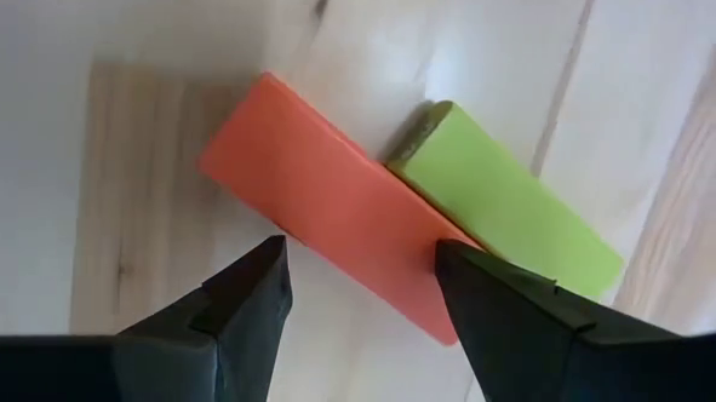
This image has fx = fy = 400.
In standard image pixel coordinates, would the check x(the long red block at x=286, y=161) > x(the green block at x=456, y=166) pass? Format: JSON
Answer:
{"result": "no"}
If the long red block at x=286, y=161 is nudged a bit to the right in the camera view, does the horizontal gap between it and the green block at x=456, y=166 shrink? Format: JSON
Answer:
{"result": "yes"}
